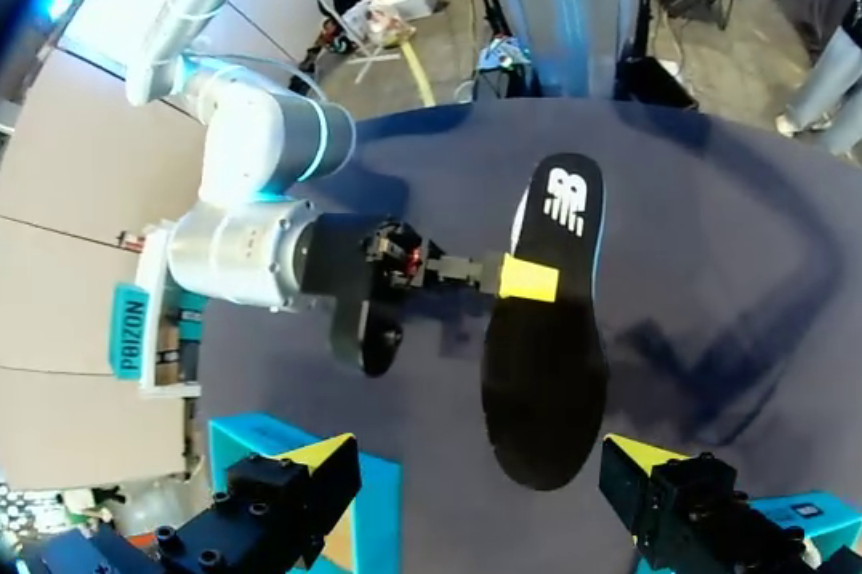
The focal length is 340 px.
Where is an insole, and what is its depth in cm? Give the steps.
Location: (547, 337)
Endpoints: (489, 323), (595, 323)
Apparent size = 595 - 489 = 106 px
Actual size ≈ 7.2 cm
Distance = focal length · actual size / apparent size = 340 · 7.2 / 106 = 23.1 cm
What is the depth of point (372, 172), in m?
0.580
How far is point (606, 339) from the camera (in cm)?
44.4
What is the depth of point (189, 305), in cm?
119.1
